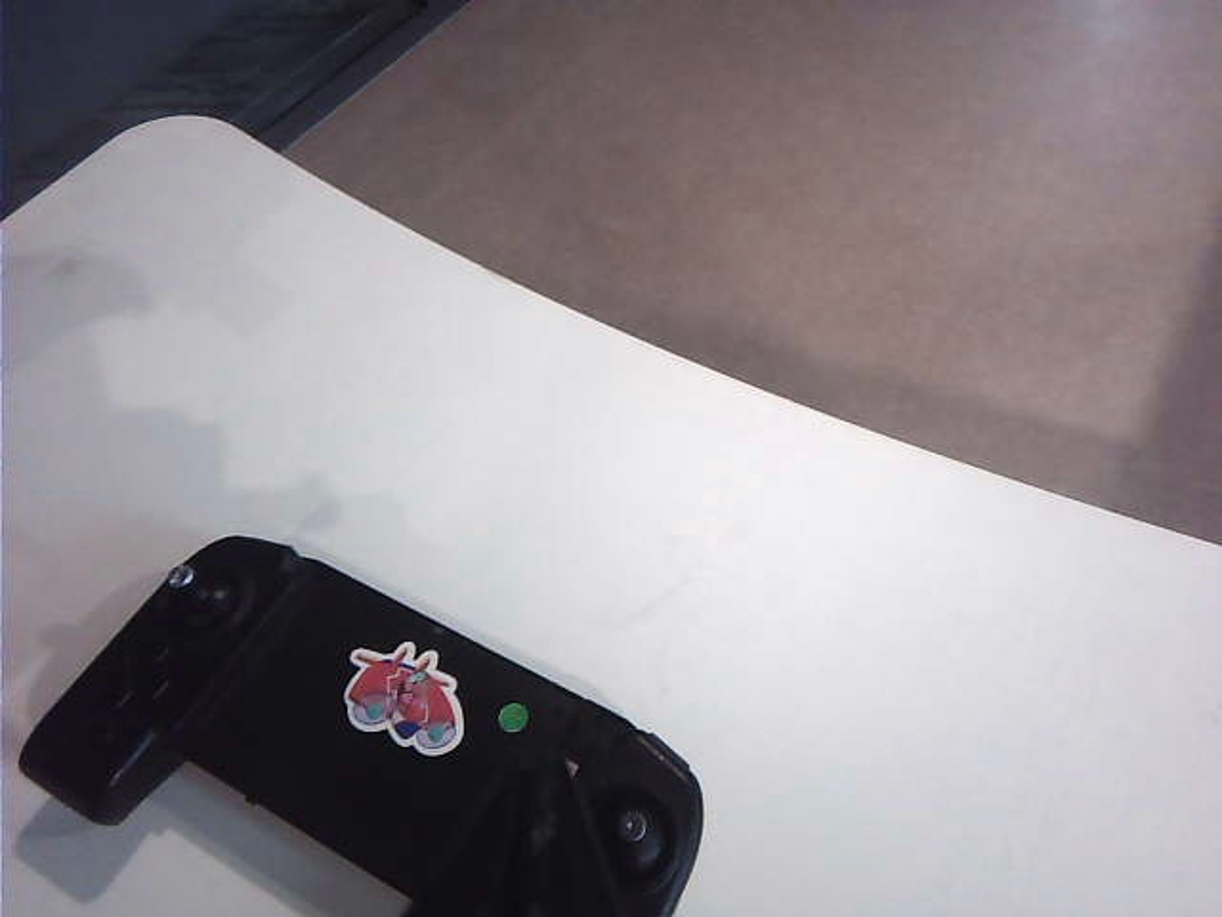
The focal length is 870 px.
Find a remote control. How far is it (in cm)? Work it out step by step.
Pixel: (464, 778)
Edge pixels: (98, 656), (700, 836)
Size in the image = sqrt((700 - 98)^2 + (836 - 656)^2) = 628 px
Real size ≈ 21.5 cm
Distance = focal length * real size / size in the image = 870 * 21.5 / 628 = 29.8 cm
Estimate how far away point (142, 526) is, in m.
0.37
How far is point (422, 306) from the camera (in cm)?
43.9
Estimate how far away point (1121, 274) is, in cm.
145.8
